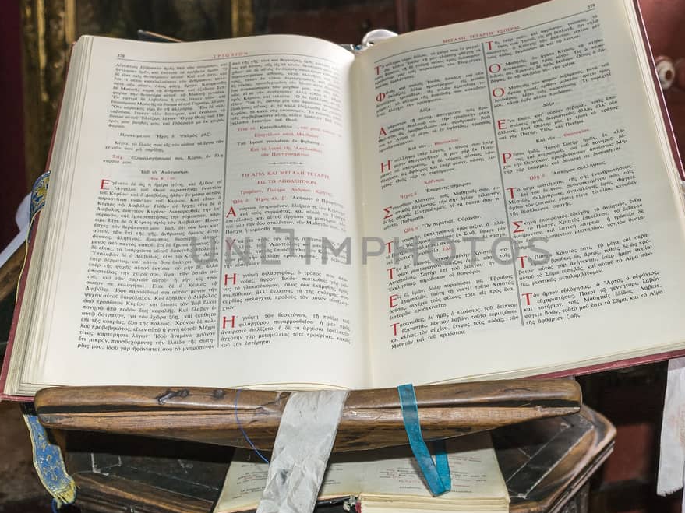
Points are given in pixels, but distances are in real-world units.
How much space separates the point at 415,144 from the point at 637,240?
0.72 feet

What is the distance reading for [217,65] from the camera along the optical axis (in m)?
0.91

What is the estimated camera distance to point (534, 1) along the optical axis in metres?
1.89

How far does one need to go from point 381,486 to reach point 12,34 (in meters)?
3.31

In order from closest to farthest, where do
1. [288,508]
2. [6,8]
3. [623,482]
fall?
[288,508], [623,482], [6,8]

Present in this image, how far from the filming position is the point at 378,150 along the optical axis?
87 cm

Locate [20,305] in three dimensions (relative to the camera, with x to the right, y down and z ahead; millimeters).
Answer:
(-265, 40, 779)

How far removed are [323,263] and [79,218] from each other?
0.21 metres

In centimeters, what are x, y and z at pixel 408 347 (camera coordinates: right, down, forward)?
(5, 7, 75)

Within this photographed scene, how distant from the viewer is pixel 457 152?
33.0 inches

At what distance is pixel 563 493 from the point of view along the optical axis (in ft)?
2.83

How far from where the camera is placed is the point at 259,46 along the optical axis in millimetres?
923

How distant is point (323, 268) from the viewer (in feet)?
2.59

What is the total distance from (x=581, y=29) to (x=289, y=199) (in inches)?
12.3

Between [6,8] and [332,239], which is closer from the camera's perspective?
[332,239]

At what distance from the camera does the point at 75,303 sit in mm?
763

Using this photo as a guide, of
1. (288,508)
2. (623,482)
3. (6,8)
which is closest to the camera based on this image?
(288,508)

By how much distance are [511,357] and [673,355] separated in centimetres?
12

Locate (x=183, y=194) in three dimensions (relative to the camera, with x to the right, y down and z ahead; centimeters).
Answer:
(-14, -6, 83)

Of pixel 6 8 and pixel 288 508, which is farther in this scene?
pixel 6 8

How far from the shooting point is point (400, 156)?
848 millimetres

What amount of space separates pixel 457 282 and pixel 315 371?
142 mm
